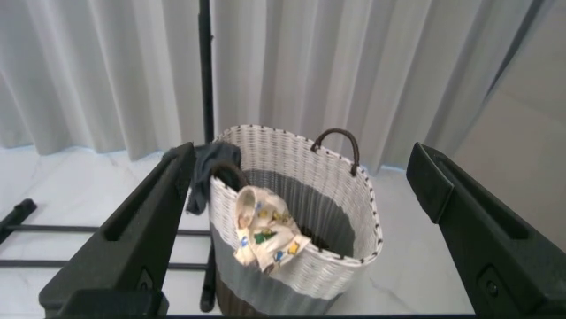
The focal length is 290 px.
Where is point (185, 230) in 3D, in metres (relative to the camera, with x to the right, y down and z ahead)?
(-0.349, 0.258, 1.033)

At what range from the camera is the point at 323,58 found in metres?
1.19

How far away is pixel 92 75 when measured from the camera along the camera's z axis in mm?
1209

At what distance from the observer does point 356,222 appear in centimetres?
68.3

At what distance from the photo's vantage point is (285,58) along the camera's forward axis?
1187mm

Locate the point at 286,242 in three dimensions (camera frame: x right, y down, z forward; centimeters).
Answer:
(0.9, 13.5, 46.6)

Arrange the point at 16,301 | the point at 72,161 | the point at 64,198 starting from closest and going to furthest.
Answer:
the point at 16,301 < the point at 64,198 < the point at 72,161

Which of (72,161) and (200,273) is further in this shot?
(72,161)

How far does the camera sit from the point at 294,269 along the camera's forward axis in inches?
20.61

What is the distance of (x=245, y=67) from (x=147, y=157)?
655mm

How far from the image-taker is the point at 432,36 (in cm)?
113.5

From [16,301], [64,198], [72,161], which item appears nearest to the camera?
[16,301]

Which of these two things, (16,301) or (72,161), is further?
(72,161)

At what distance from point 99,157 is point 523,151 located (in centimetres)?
172.2

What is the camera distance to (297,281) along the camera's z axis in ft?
1.76

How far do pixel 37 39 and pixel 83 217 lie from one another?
0.74 meters

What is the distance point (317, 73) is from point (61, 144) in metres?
1.26

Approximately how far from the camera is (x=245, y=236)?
447mm

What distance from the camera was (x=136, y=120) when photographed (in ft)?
4.32

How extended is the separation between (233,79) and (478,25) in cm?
102.3

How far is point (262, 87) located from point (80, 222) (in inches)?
33.78

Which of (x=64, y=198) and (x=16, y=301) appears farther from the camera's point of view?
(x=64, y=198)

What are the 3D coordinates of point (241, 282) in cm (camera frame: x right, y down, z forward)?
(-8.9, 27.2, 63.3)
